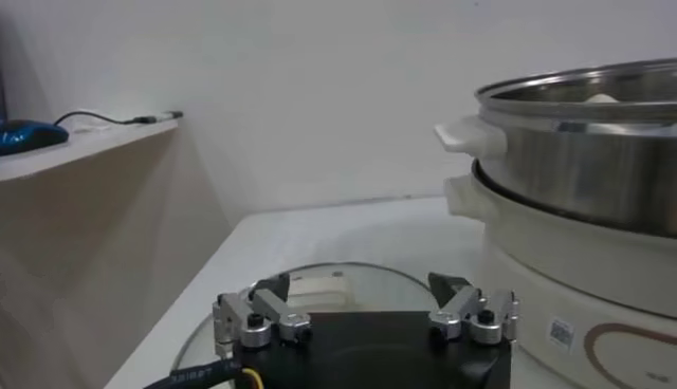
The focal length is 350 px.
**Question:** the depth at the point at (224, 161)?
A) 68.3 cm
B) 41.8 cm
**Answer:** A) 68.3 cm

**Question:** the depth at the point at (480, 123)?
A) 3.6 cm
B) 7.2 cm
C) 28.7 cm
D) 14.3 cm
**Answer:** C) 28.7 cm

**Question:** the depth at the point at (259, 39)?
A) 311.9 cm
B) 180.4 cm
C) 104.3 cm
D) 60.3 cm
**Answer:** D) 60.3 cm

